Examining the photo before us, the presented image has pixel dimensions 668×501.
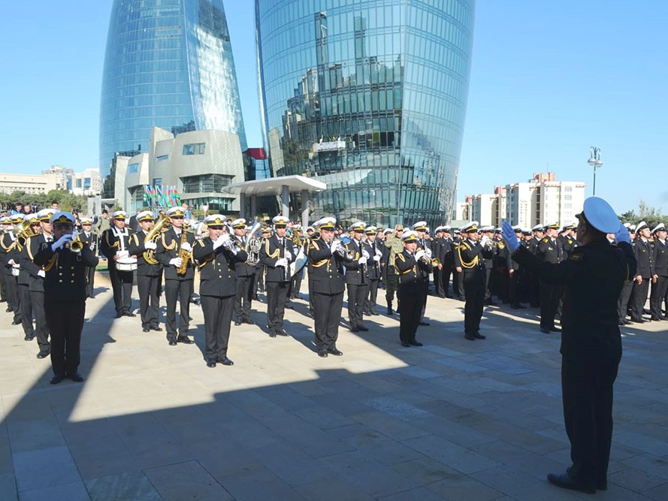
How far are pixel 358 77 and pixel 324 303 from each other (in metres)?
55.4

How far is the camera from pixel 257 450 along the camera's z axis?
4571 millimetres

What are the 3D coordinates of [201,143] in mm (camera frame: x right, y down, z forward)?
(-19337, -15633, 80136)

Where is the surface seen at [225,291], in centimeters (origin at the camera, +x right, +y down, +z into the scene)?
(-152, 58, 772)

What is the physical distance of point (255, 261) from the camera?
11781 mm

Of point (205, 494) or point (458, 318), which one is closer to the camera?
point (205, 494)

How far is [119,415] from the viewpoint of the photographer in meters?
5.45

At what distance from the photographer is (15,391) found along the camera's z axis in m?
6.28

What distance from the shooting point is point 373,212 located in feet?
205

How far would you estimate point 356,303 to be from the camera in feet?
34.8

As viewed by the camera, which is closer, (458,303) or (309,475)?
(309,475)

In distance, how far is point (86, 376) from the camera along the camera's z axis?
6.95 metres

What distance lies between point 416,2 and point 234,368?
60.5m

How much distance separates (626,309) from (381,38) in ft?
176

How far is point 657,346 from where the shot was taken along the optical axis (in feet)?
30.3

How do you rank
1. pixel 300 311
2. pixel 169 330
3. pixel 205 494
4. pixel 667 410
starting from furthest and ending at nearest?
pixel 300 311
pixel 169 330
pixel 667 410
pixel 205 494

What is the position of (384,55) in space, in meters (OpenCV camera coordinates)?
(5.48, -21.14, 59.56)

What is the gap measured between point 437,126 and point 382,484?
207 ft

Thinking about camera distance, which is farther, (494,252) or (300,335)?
(494,252)

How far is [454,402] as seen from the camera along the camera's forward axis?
595cm

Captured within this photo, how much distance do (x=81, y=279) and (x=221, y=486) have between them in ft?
13.3

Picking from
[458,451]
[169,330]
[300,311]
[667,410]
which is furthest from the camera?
[300,311]

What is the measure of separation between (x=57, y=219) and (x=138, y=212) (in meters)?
4.59
